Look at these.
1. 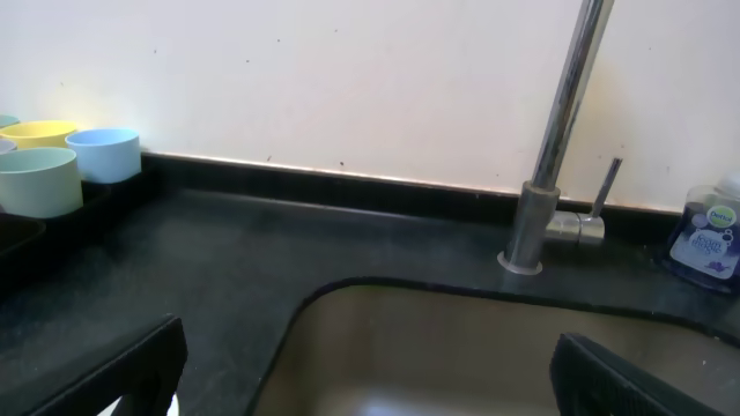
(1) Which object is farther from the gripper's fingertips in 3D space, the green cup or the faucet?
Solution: The green cup
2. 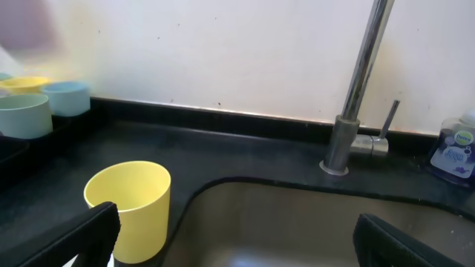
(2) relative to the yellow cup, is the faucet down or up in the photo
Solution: Up
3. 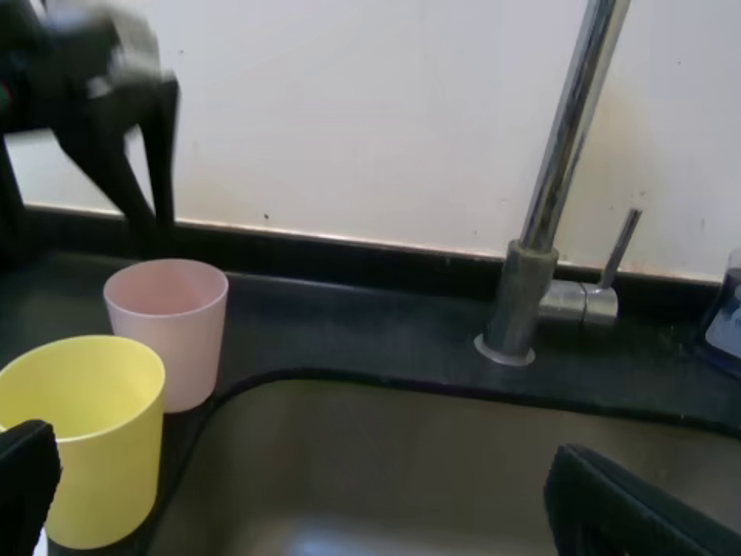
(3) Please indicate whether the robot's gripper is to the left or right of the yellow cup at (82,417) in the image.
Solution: Right
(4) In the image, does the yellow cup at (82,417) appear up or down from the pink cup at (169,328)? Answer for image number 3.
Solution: Down
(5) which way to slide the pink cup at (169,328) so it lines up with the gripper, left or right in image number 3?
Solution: Right
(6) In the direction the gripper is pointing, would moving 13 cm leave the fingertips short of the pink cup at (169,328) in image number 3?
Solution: Yes
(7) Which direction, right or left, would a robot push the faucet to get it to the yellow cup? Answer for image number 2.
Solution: Left
